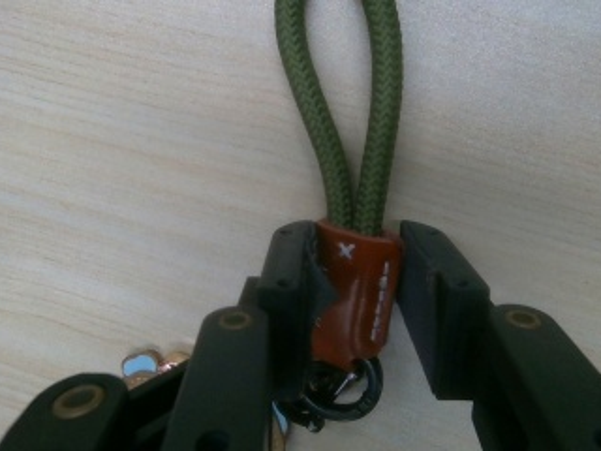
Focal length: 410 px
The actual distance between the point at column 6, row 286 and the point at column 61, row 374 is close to 3.6 centimetres.
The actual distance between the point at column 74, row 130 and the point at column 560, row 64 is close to 13.3 centimetres.
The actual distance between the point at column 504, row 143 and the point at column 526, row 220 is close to 2.2 centimetres.
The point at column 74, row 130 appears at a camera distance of 12.3 centimetres.
